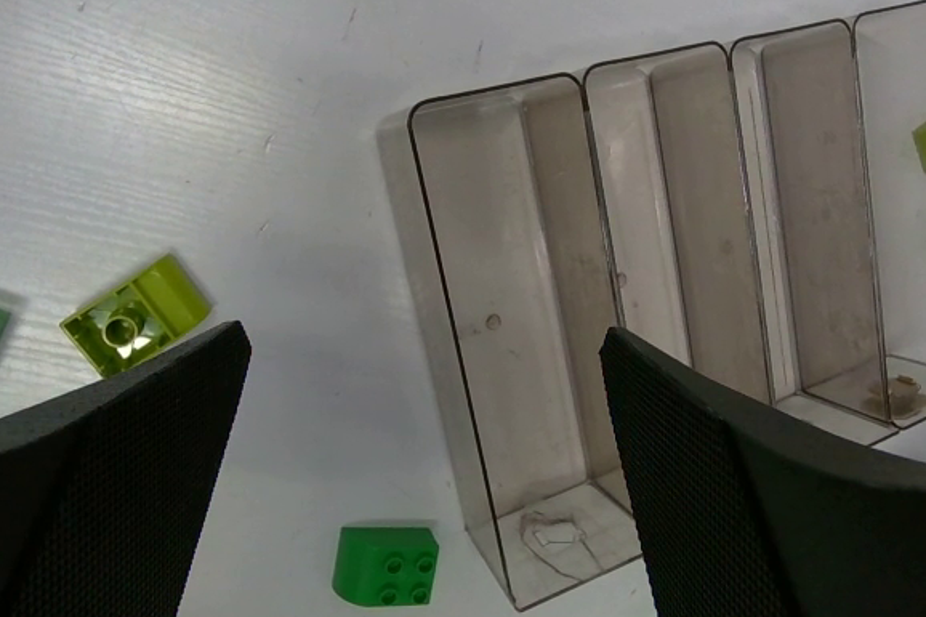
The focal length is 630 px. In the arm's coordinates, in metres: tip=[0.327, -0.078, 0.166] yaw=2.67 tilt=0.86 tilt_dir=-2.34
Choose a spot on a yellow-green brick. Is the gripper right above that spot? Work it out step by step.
Yellow-green brick: at (136, 321)
Going straight down, the gripper lands at: (328, 273)
Error right in the picture ≈ -0.081 m
Error up in the picture ≈ -0.017 m
Picture right, in the arm's axes = (cos(yaw), sin(yaw)) = (cos(2.67), sin(2.67)) = (-0.891, 0.454)
Picture up, in the arm's axes = (-sin(yaw), cos(yaw)) = (-0.454, -0.891)
Move = error right × picture right + error up × picture up = -0.081 × (-0.891, 0.454) + (-0.017) × (-0.454, -0.891) = (0.080, -0.022) m
Target = tip + move = (0.327, -0.078) + (0.080, -0.022) = (0.407, -0.100) m
Length of the move = √(0.080² + (-0.022)²) = 0.083 m
Lined up (within 0.02 m)? 0.083 ≥ 0.02, so no
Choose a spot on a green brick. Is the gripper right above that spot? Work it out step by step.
Green brick: at (386, 566)
Going straight down, the gripper lands at: (328, 273)
Error right in the picture ≈ 0.025 m
Error up in the picture ≈ -0.139 m
Picture right, in the arm's axes = (cos(yaw), sin(yaw)) = (cos(2.67), sin(2.67)) = (-0.891, 0.454)
Picture up, in the arm's axes = (-sin(yaw), cos(yaw)) = (-0.454, -0.891)
Move = error right × picture right + error up × picture up = 0.025 × (-0.891, 0.454) + (-0.139) × (-0.454, -0.891) = (0.041, 0.135) m
Target = tip + move = (0.327, -0.078) + (0.041, 0.135) = (0.368, 0.057) m
Length of the move = √(0.041² + 0.135²) = 0.141 m
Lined up (within 0.02 m)? 0.141 ≥ 0.02, so no
